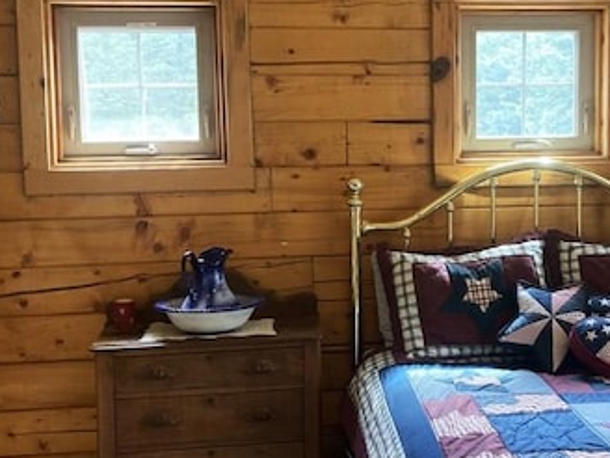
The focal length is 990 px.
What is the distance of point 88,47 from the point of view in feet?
12.2

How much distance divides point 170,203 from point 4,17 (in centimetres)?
85

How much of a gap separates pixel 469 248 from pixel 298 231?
0.64 metres

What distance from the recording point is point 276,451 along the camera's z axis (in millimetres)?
3390

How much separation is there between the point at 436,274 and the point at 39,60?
5.15ft

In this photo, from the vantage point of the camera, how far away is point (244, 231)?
3686mm

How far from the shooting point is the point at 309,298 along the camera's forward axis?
3.70 metres

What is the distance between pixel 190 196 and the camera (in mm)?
3659

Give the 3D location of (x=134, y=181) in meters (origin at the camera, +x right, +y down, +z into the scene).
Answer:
(-0.61, -0.17, 3.63)

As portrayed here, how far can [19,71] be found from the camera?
3.57 meters

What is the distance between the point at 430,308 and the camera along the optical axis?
10.9 ft

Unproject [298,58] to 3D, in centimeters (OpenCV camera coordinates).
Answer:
(-2, -62, 363)

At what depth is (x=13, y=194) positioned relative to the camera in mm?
3622

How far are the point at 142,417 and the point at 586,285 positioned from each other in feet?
5.18

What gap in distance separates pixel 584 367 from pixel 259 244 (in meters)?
1.28

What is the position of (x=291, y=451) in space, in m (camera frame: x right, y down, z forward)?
(-0.05, 0.76, 3.39)

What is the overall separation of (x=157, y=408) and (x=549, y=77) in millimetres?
1931

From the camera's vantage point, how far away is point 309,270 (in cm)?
372
